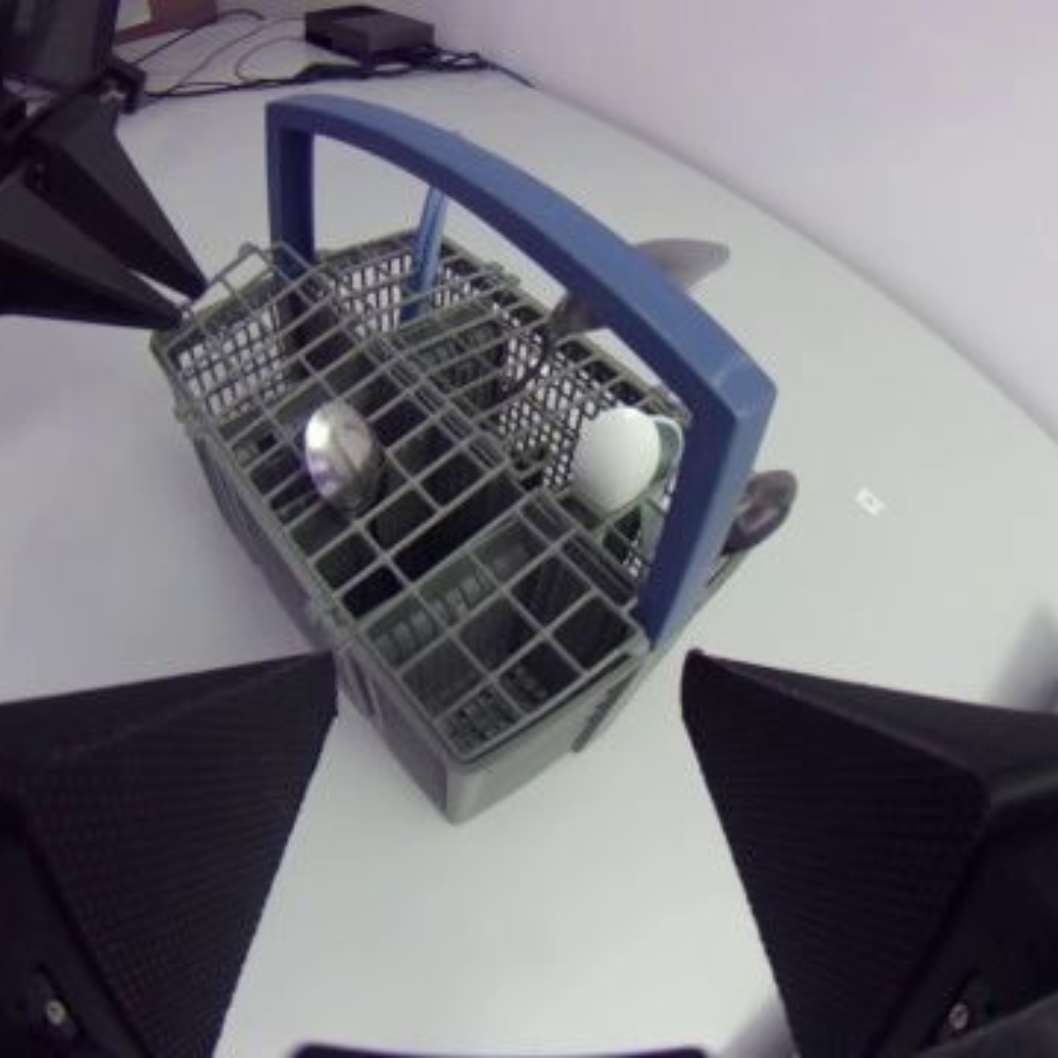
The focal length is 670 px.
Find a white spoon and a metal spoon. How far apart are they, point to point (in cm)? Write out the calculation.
White spoon: pixel (618, 456), depth ~ 20.3 cm
Metal spoon: pixel (339, 448), depth ~ 19.0 cm
Offset across the image ~ 8.3 cm
Depth offset = 20.3 - 19.0 = 1.3 cm
Distance = sqrt(offset across the image**2 + depth offset**2) = sqrt(8.3**2 + 1.3**2) = 8.4 cm
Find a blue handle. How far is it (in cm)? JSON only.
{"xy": [574, 251], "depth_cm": 13.6}
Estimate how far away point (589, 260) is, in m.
0.135
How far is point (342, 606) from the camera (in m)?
0.184
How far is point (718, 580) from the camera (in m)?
0.206
